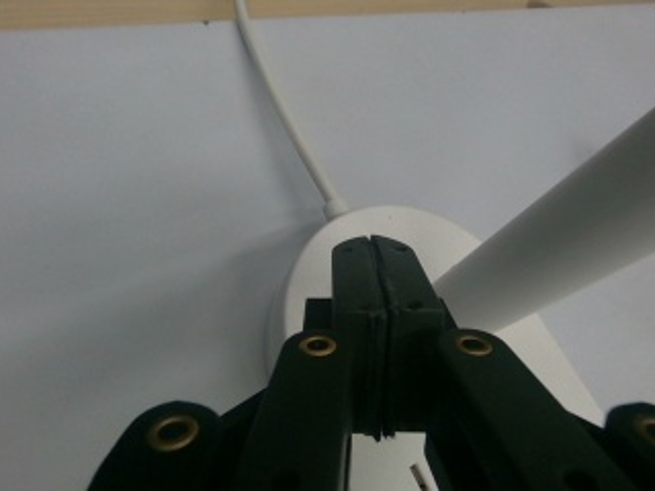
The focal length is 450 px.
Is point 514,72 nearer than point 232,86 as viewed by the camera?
No

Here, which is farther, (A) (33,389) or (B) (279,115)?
(B) (279,115)

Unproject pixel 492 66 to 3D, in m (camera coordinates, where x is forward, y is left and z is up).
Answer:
(0.303, -0.113, 0.123)

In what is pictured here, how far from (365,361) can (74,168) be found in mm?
147

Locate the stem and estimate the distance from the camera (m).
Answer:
(610, 205), 0.080 m

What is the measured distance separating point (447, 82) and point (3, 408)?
0.27m

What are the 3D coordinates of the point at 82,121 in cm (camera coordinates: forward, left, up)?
(18.0, 10.0, 5.1)

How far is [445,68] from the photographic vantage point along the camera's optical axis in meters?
0.28

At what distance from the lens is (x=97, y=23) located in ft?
0.70

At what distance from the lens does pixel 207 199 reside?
18.2 centimetres

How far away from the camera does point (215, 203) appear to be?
183 mm

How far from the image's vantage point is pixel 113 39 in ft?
0.67

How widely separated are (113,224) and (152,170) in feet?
0.09

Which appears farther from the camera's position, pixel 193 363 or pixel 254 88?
pixel 254 88

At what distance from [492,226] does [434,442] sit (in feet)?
0.58

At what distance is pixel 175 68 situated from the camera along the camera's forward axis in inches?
8.24

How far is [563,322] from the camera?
0.710 ft

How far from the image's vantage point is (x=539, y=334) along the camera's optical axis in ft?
0.54
